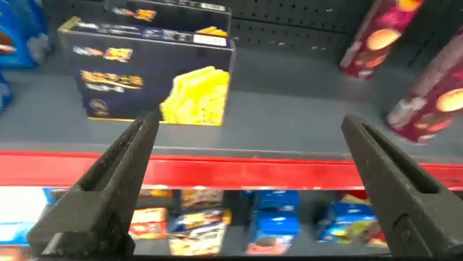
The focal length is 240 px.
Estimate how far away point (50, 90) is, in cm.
30.0
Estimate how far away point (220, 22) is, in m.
0.322
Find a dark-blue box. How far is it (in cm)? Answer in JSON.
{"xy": [155, 76], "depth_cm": 25.1}
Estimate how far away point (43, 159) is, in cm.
24.3
